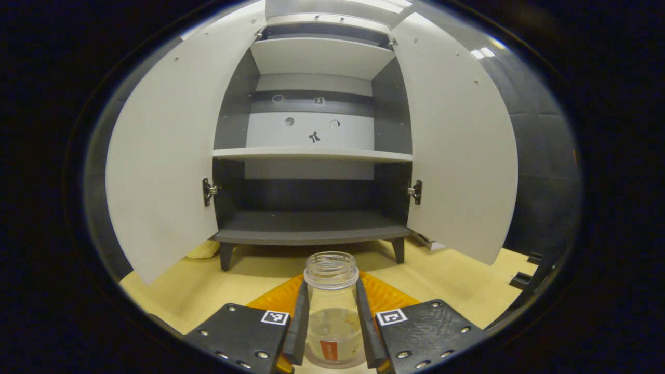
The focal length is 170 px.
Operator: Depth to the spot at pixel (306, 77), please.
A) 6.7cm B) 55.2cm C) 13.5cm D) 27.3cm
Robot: B) 55.2cm
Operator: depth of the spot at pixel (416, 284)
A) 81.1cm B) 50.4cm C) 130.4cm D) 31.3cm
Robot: D) 31.3cm
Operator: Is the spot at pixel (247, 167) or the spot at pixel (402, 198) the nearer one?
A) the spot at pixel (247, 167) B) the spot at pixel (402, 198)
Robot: B) the spot at pixel (402, 198)
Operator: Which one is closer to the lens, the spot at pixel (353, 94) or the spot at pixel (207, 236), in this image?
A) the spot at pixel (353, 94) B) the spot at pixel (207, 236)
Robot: B) the spot at pixel (207, 236)
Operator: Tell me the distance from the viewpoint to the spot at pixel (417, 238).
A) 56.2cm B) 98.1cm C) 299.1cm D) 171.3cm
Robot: A) 56.2cm
